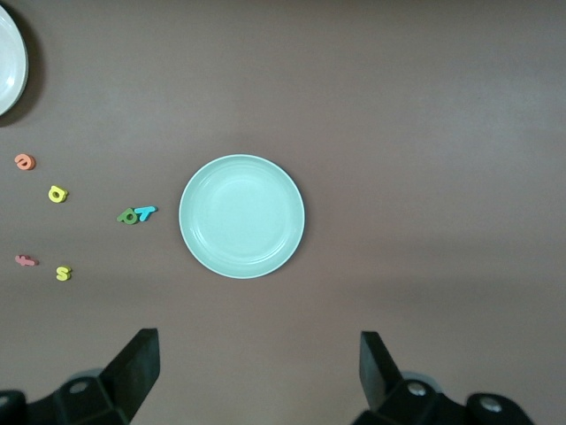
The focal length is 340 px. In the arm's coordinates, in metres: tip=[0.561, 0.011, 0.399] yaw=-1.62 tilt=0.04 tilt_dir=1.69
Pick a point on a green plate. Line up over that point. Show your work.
Green plate: at (241, 216)
Spot straight below the gripper: (285, 221)
Offset right in the picture ≈ -0.070 m
Offset up in the picture ≈ 0.008 m
Picture right, in the arm's axes = (cos(yaw), sin(yaw)) = (cos(-1.62), sin(-1.62)) = (-0.049, -0.999)
Picture up, in the arm's axes = (-sin(yaw), cos(yaw)) = (0.999, -0.049)
Move = offset right × picture right + offset up × picture up = -0.070 × (-0.049, -0.999) + 0.008 × (0.999, -0.049) = (0.011, 0.070) m
Goal = tip + move = (0.561, 0.011) + (0.011, 0.070) = (0.572, 0.081) m
Distance to move = √(0.011² + 0.070²) = 0.071 m
Already lined up (within 0.02 m)? 0.071 ≥ 0.02, so no
